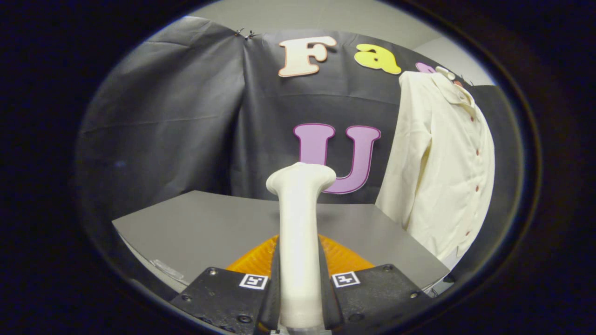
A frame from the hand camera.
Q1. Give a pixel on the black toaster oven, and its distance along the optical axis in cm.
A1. This image doesn't seem to have a black toaster oven in it.

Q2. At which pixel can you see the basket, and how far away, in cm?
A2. The camera can't see the basket from here.

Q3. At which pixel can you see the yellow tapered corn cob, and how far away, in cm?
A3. The camera can't see the yellow tapered corn cob from here.

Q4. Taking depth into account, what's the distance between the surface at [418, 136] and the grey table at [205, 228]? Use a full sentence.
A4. The real-world distance between the surface at [418, 136] and the grey table at [205, 228] is approximately 38.1 cm.

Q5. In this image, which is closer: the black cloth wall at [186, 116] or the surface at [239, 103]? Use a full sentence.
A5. Depth-wise, of the black cloth wall at [186, 116] and the surface at [239, 103], the nearer is the black cloth wall at [186, 116].

